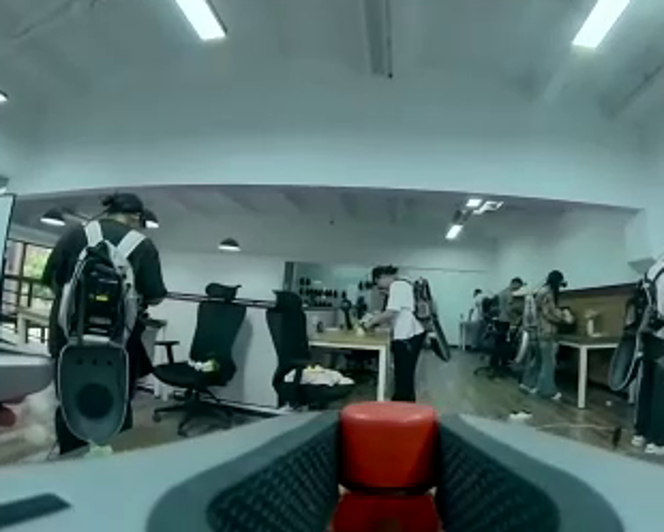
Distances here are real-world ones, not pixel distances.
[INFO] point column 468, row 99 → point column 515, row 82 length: 0.58 meters
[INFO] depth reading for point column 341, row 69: 3.05 meters
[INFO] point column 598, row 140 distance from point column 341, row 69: 2.76 meters
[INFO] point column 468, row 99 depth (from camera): 2.77 meters
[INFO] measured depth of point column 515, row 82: 2.68 meters
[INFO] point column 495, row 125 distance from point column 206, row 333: 3.24 meters
